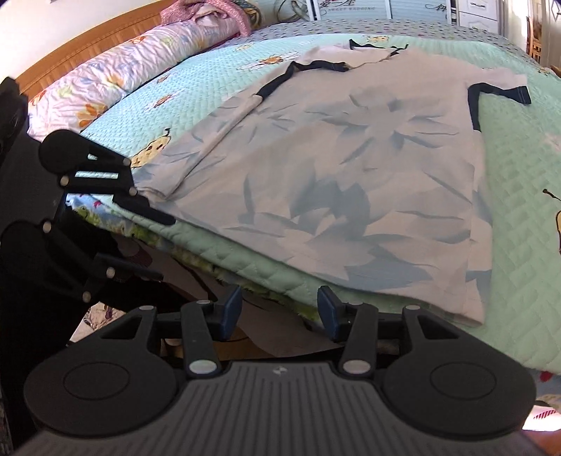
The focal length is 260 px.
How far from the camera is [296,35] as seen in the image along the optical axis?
0.96 metres

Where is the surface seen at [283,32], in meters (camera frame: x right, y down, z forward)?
(0.010, -1.042, 1.095)

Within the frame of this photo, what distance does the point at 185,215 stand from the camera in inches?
9.96

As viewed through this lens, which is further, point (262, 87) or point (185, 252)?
point (262, 87)

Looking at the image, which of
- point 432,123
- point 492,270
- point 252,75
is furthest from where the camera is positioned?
point 252,75

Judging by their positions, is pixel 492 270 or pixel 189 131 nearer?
pixel 492 270

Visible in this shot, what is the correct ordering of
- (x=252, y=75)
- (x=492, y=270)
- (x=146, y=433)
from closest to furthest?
(x=146, y=433) < (x=492, y=270) < (x=252, y=75)

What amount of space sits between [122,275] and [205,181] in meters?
0.14

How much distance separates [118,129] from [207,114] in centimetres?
37.3

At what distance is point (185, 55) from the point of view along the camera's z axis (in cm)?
112.7

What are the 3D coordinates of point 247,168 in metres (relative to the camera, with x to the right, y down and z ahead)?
(-0.038, -0.067, 0.278)

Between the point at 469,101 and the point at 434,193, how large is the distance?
8.85 inches

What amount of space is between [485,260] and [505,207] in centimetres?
7.9

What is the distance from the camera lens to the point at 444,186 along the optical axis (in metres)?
0.20

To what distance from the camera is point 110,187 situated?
0.18 meters

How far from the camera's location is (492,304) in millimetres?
124

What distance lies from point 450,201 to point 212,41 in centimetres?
164.1

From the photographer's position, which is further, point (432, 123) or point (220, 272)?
point (432, 123)

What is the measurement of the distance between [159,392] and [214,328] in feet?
0.17

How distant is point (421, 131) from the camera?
0.26 metres

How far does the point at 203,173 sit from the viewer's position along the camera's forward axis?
0.29 m

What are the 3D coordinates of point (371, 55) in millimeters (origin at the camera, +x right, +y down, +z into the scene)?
(211, -412, 493)

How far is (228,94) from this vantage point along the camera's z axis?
50.0 centimetres
